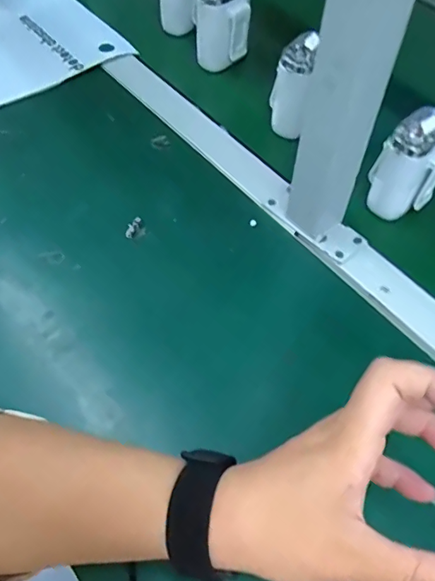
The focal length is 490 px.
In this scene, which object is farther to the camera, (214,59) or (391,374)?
(214,59)

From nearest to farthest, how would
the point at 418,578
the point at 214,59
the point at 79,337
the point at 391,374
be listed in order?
the point at 418,578, the point at 391,374, the point at 79,337, the point at 214,59

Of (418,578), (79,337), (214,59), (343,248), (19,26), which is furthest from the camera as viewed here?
(19,26)

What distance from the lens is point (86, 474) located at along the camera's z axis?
259 mm

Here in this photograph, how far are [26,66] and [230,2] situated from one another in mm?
344

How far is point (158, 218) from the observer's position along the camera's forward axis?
18.38 inches

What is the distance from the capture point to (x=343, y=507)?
0.206 meters

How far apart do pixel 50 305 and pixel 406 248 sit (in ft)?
2.885

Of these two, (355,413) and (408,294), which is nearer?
(355,413)

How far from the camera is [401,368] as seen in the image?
0.734 ft

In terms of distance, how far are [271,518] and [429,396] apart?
0.093 m

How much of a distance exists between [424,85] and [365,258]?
2.194 feet

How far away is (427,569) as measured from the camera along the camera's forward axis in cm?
19.0

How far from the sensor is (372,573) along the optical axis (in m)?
0.195

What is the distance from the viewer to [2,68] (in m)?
0.709

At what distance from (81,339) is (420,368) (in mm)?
261

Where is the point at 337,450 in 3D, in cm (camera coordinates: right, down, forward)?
(5.4, 7.2, 21.5)

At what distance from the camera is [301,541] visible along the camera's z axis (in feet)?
0.676

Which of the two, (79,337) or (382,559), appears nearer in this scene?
(382,559)

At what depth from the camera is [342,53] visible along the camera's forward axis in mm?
323

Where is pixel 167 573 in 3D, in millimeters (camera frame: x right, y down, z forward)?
(-33, 185, 309)

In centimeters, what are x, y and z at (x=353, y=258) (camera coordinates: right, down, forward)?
(11.9, -2.7, 43.2)

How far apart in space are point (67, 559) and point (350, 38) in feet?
1.160
